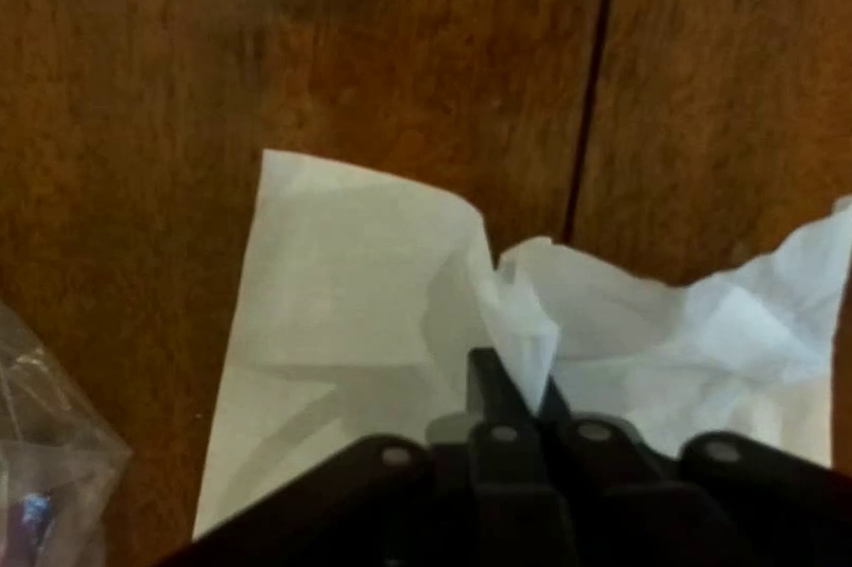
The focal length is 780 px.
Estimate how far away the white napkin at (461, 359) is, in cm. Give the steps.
Real size ≈ 14.6 cm
Edges: (229, 341), (829, 389)
Size in pixels = √((829 - 229)² + (389 - 341)²) = 602 px
Distance = focal length × real size / size in pixels = 780 × 14.6 / 602 = 18.9 cm
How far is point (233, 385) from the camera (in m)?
0.195
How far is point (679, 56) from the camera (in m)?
0.170
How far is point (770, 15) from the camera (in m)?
0.167
